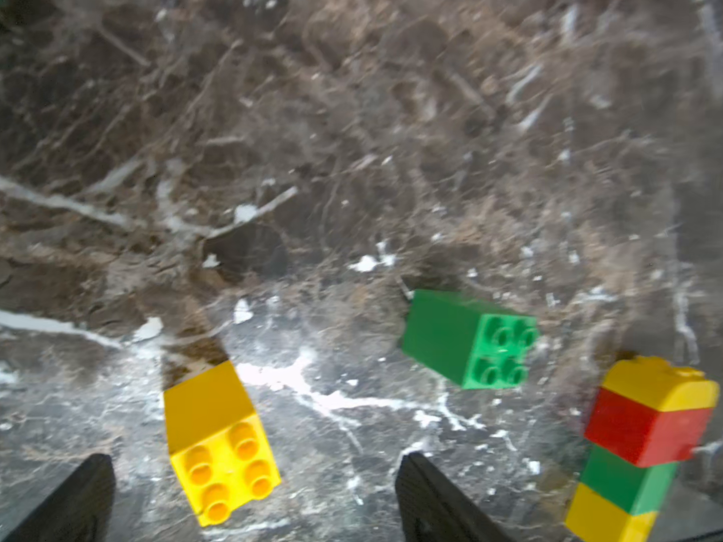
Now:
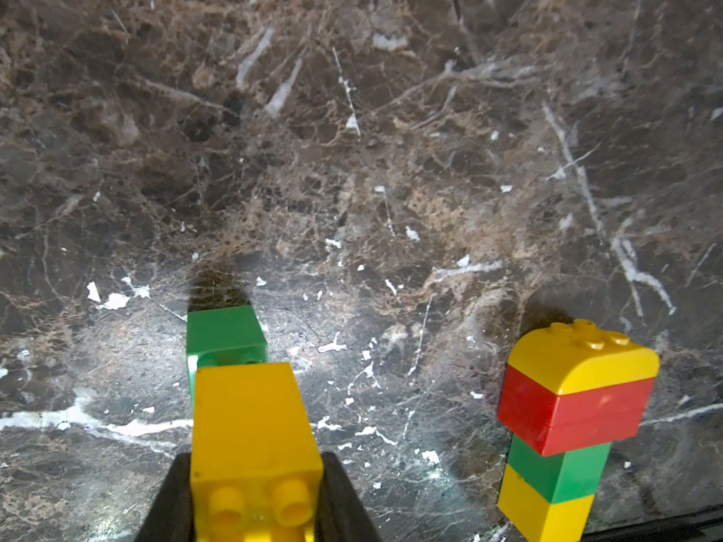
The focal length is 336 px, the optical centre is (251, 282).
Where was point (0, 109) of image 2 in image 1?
[346, 58]
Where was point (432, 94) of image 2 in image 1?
[612, 149]
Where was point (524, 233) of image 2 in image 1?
[634, 276]
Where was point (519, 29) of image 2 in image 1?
[666, 120]
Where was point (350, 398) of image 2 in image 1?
[498, 399]
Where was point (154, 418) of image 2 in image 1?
[353, 392]
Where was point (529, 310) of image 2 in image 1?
[622, 341]
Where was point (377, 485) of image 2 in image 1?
[491, 491]
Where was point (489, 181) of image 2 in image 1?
[625, 228]
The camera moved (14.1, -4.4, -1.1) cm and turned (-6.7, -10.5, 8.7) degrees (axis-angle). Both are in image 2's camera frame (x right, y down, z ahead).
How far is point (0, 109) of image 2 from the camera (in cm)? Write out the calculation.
In image 1: (346, 58)
Lens distortion: small, but non-square pixels can throw off triangulation
Depth ≈ 12.6 cm
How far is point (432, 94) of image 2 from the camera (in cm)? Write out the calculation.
In image 1: (612, 149)
Lens distortion: small, but non-square pixels can throw off triangulation
Depth ≈ 15.1 cm
